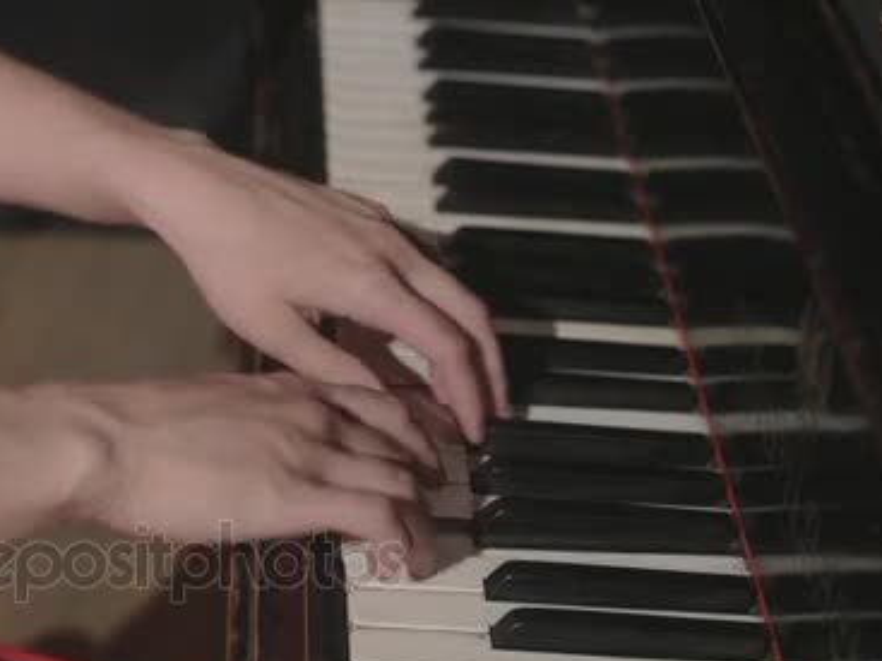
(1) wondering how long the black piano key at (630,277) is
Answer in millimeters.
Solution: 112 mm
